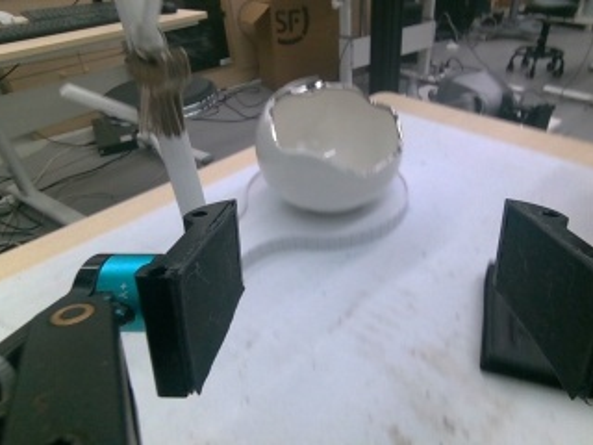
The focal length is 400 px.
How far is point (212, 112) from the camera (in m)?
2.400
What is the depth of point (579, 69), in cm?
287.3
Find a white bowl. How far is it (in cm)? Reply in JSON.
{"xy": [328, 134], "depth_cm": 40.9}
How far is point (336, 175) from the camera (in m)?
0.324
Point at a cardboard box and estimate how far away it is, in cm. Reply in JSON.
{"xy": [291, 26], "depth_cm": 242.7}
